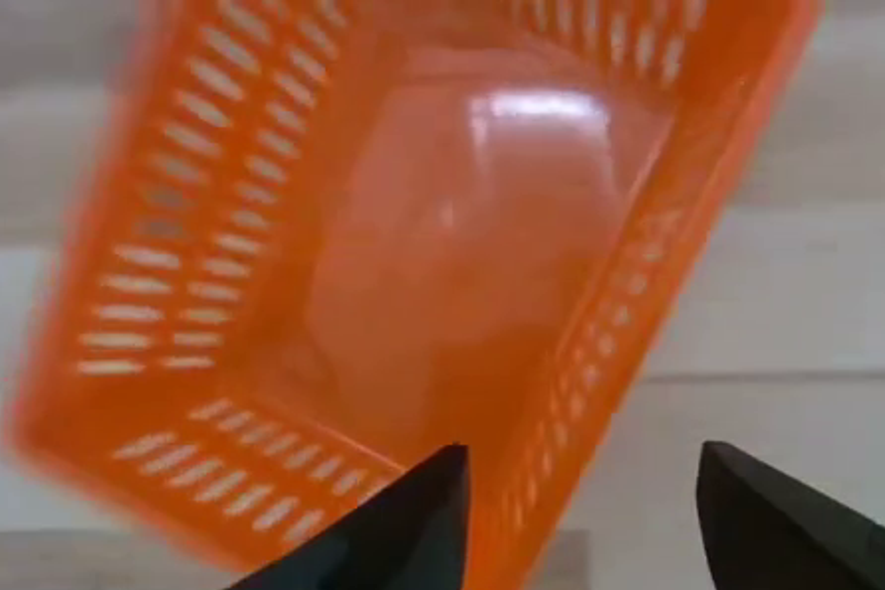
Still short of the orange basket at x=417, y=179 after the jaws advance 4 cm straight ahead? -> Yes
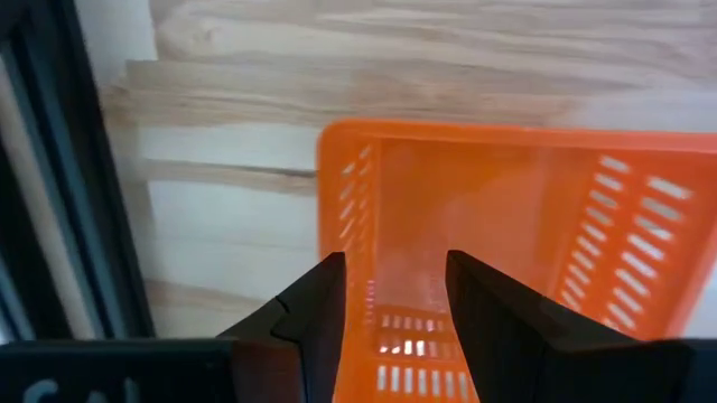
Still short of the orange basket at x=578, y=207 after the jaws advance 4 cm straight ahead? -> Yes
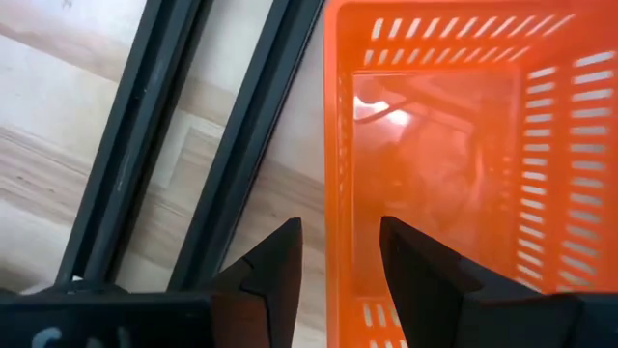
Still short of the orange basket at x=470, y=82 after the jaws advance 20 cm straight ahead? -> No
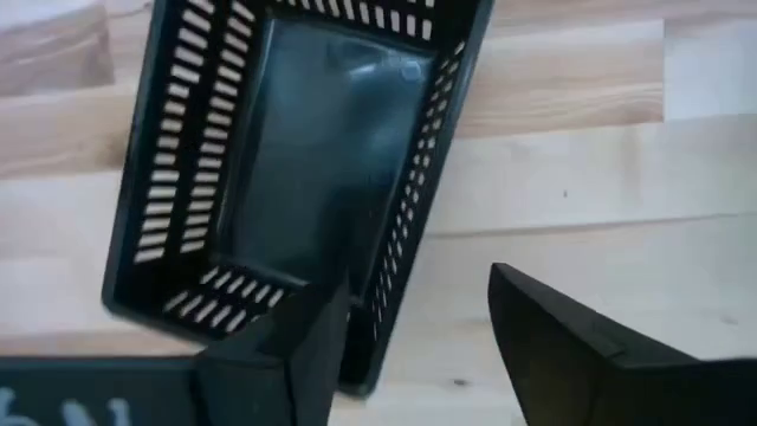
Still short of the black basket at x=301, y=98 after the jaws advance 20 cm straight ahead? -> No
